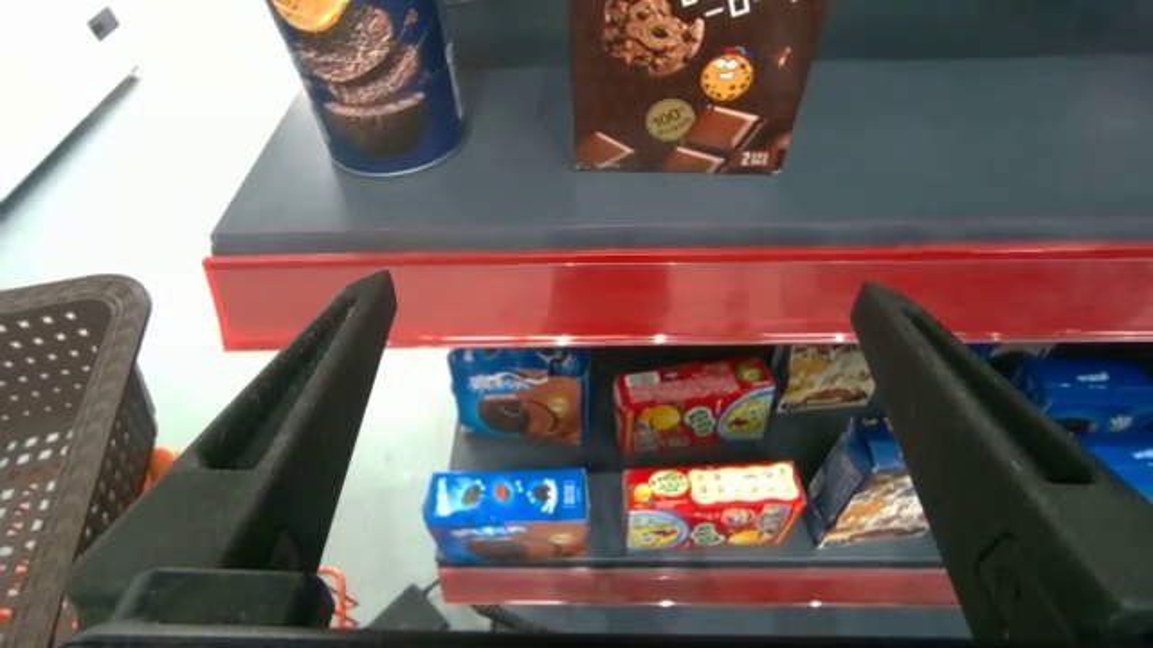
**Find the distance between the black basket seen at (62,389) and the red shelf-edge rail seen at (1063,290).**
approximately 46.7 centimeters

**Which is nearer to the camera, would you say: the blue chip can seen at (370,45) or the black basket seen at (62,389)?**
the blue chip can

**What's the overall length of the orange box seen at (703,504)?**
approximately 14.2 centimeters

